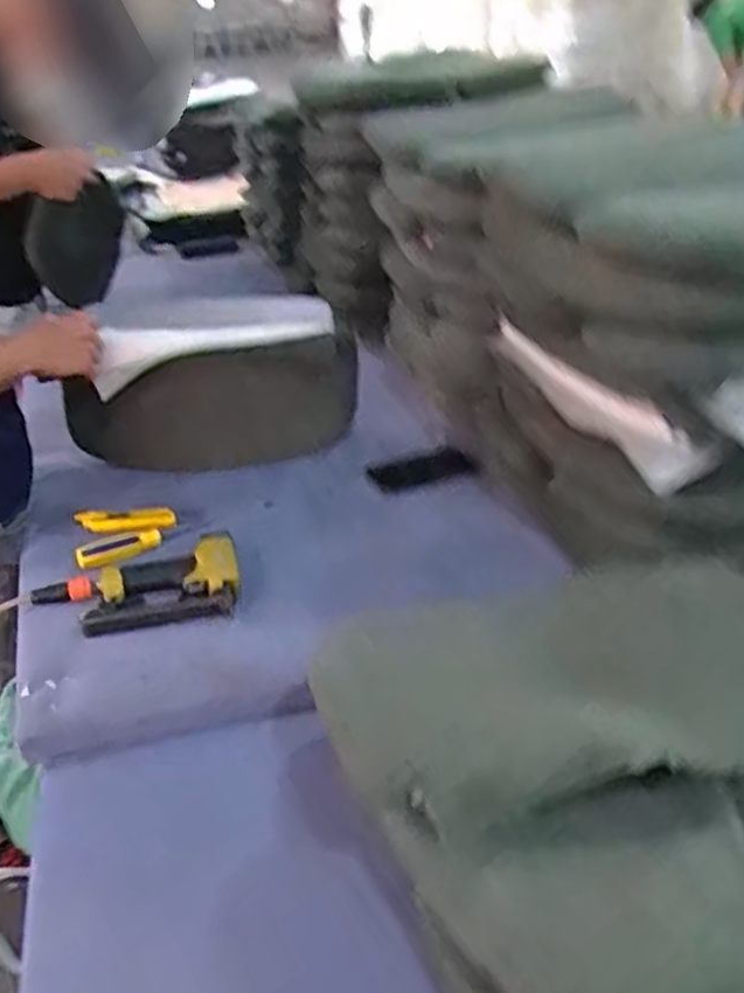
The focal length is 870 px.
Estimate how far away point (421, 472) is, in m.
1.252
